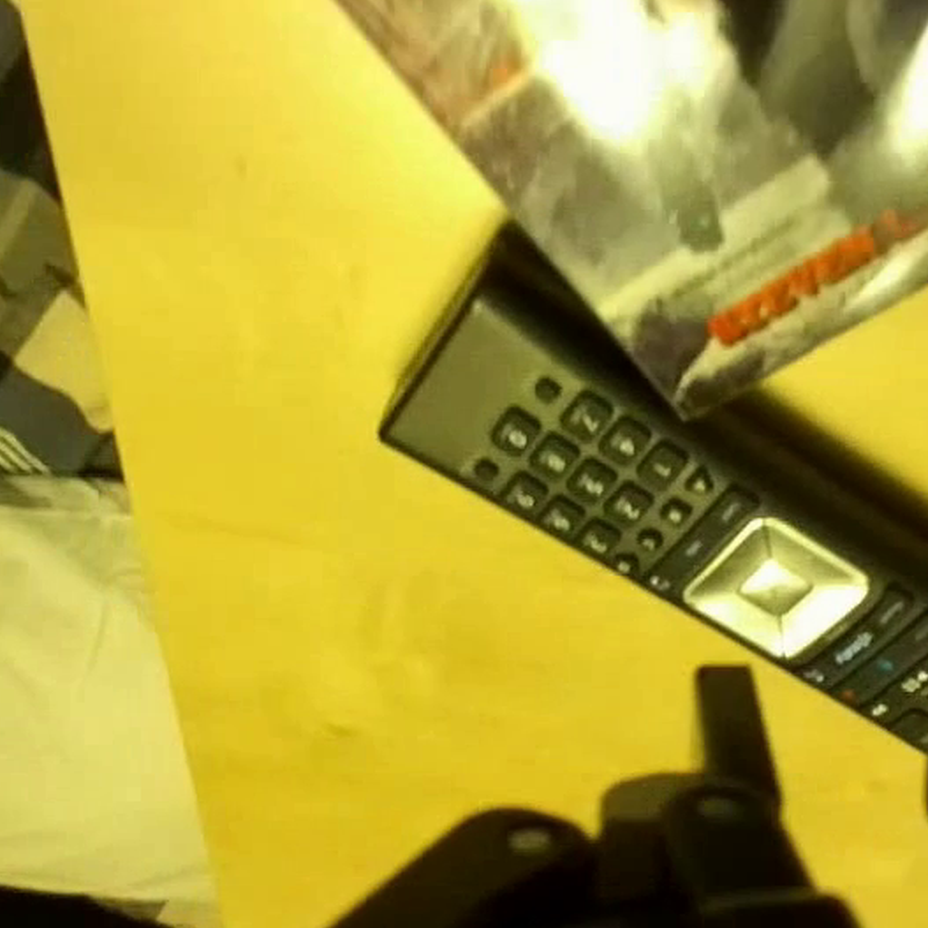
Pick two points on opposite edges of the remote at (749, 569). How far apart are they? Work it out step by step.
Actual size ≈ 4.5 cm
Endpoints: (717, 627), (811, 464)
Size in the image = sqrt((811 - 717)^2 + (627 - 464)^2) = 188 px
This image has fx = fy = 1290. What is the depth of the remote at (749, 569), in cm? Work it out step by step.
Distance = focal length * actual size / size in the image = 1290 * 4.5 / 188 = 30.9 cm
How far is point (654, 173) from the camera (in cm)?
23.2
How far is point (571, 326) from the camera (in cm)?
27.0
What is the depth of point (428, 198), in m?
0.27
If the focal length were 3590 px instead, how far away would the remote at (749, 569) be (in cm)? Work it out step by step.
Distance = focal length * actual size / size in the image = 3590 * 4.5 / 188 = 85.9 cm
